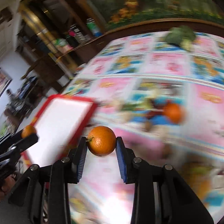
### Find the distance between the tray near (74, 99) and the camera. (Unit: centimetres)
31.0 centimetres

### What's the extra depth of the point at (19, 128) beyond the point at (103, 73) in centimetres?
238.8 centimetres

### camera to the point at (62, 132) distance pls
(Unit: centimetres)
26.0 centimetres

### Tell me the distance between the camera and the point at (189, 112). (Unit: centimetres)
15.3 centimetres

### Distance of the point at (163, 171) from the lens in centimetres?
6.4 centimetres

### Which is nearer in depth, the point at (151, 153) or the point at (26, 178)?
The point at (26, 178)

